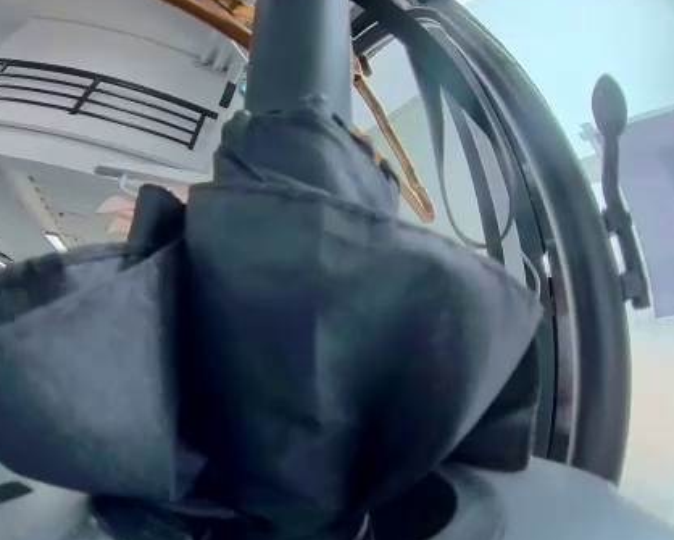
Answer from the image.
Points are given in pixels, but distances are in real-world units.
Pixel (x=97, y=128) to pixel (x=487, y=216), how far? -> 270.7 cm.
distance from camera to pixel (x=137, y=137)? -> 156.5 cm.
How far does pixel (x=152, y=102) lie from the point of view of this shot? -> 183.6 cm.
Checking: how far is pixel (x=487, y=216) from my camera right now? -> 34.1 cm.
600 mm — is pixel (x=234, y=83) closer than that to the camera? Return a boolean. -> False
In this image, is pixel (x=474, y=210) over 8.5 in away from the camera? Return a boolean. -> True
